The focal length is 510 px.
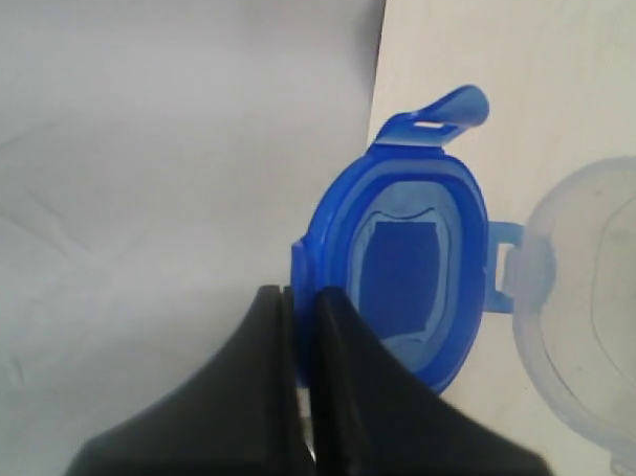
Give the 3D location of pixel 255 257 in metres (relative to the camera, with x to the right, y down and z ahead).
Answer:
(-0.053, 0.017, 0.434)

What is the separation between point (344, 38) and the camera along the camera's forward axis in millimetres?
440

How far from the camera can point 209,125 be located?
0.388 m

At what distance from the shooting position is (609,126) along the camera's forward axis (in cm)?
29.8

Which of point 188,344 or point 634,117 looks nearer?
point 634,117

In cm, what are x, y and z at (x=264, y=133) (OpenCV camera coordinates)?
(-4.4, -8.5, 41.5)

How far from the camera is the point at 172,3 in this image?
35.5cm

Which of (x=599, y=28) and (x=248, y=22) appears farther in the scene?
(x=248, y=22)

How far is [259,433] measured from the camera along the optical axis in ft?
0.198

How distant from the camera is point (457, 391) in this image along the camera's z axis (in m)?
0.396

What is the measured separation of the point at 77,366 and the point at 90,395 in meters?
0.026

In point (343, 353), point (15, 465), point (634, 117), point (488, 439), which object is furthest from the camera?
point (15, 465)

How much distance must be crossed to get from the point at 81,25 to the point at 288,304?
30.6cm

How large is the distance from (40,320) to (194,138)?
16.5 cm

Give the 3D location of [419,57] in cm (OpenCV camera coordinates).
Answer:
(8.1, -14.5, 40.9)

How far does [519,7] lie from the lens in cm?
33.9

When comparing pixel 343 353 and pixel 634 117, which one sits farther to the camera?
pixel 634 117

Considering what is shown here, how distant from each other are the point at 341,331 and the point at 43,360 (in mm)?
335

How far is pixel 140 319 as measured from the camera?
15.39 inches

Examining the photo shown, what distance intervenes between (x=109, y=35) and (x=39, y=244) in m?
0.147

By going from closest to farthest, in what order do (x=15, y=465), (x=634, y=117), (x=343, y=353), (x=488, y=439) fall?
1. (x=488, y=439)
2. (x=343, y=353)
3. (x=634, y=117)
4. (x=15, y=465)

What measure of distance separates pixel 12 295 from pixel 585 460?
372mm

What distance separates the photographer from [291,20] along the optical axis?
409mm
